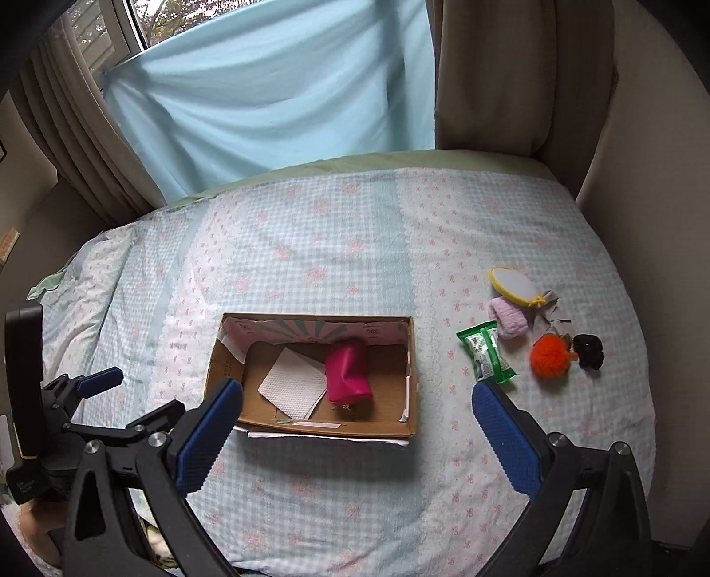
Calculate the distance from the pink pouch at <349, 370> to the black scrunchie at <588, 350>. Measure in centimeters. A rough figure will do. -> 44 cm
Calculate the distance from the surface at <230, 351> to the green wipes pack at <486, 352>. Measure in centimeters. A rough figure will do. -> 43 cm
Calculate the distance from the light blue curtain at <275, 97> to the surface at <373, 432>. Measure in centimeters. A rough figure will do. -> 103 cm
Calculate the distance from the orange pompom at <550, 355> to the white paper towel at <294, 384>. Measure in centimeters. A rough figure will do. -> 44 cm
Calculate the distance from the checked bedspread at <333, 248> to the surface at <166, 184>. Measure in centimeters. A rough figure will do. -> 103 cm
